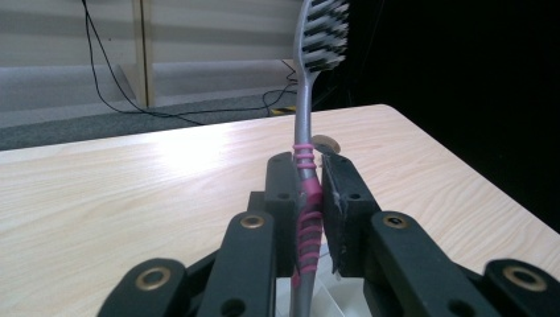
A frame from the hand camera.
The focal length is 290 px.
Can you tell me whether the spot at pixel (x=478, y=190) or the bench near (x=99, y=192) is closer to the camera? the bench near (x=99, y=192)
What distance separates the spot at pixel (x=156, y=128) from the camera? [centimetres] 139.0 centimetres
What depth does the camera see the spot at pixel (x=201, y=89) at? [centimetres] 176.1 centimetres
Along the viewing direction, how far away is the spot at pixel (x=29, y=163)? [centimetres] 29.6 centimetres
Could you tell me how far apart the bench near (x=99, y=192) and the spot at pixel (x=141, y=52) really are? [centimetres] 119.9 centimetres
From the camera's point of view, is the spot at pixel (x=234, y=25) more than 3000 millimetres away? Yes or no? no
